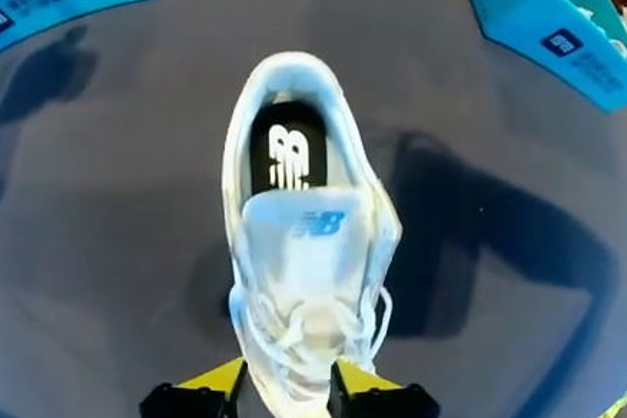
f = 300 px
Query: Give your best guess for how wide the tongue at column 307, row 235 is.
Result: roughly 0.061 m
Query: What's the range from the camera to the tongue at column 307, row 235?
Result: roughly 0.148 m
